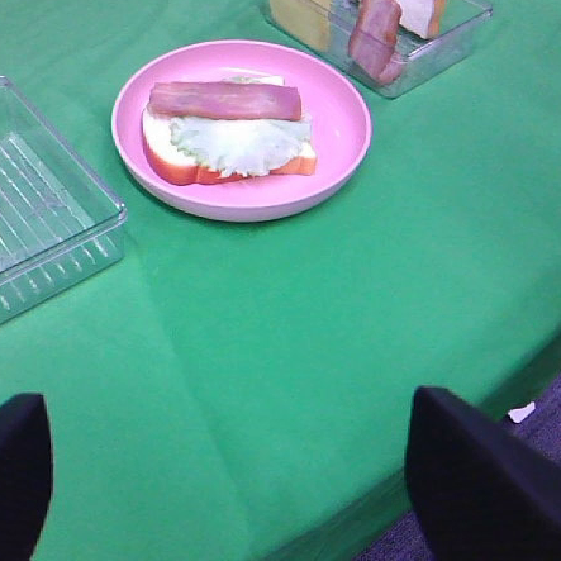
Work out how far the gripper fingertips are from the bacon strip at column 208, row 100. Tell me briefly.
43.7 cm from the fingertips.
